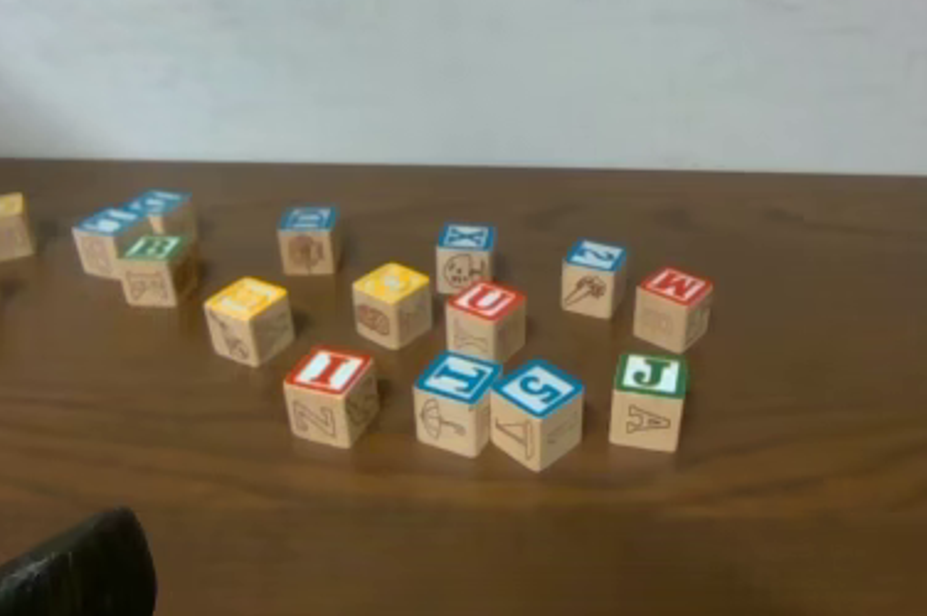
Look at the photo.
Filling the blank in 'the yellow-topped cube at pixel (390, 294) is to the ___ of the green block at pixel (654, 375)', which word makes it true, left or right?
left

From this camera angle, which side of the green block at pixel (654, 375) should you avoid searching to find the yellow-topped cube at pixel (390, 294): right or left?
right

